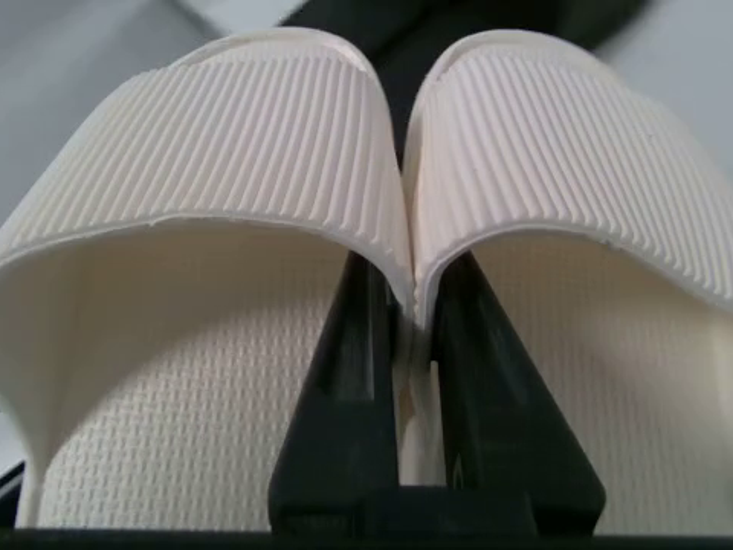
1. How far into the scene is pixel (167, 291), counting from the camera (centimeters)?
14 centimeters
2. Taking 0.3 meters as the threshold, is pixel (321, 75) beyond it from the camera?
No
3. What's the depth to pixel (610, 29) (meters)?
0.30 meters
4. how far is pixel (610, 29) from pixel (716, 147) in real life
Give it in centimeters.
10 centimeters
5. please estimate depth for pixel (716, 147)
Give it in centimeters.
26 centimeters
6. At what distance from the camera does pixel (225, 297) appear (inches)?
6 inches
